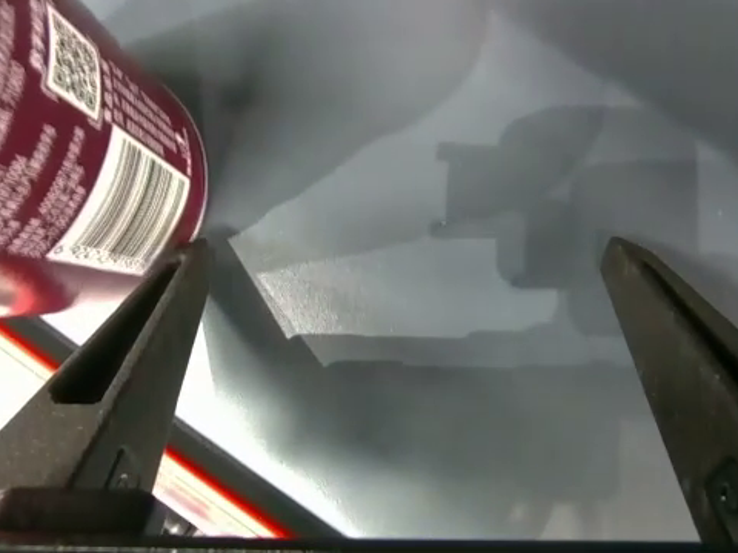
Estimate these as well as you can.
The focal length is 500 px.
what depth is pixel 431,139 at
A. 0.056 m
B. 0.207 m
C. 0.134 m
D. 0.087 m
C.
Which one's further back, the maroon chip can near 13,139 or pixel 245,387?
A. pixel 245,387
B. the maroon chip can near 13,139
A.
Say the depth of pixel 146,154.
A. 0.049 m
B. 0.105 m
C. 0.227 m
B.
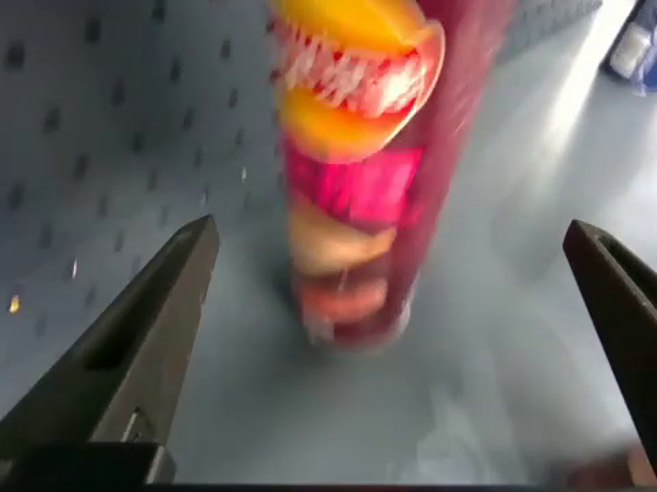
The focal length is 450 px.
what depth is the maroon can near 349,178 at
A. 0.138 m
B. 0.097 m
C. 0.195 m
D. 0.069 m
A.
Which one's further back, pixel 159,302 or pixel 545,453?
A. pixel 159,302
B. pixel 545,453
B.
Say the depth of pixel 409,242.
A. 0.550 m
B. 0.301 m
C. 0.165 m
D. 0.090 m
C.
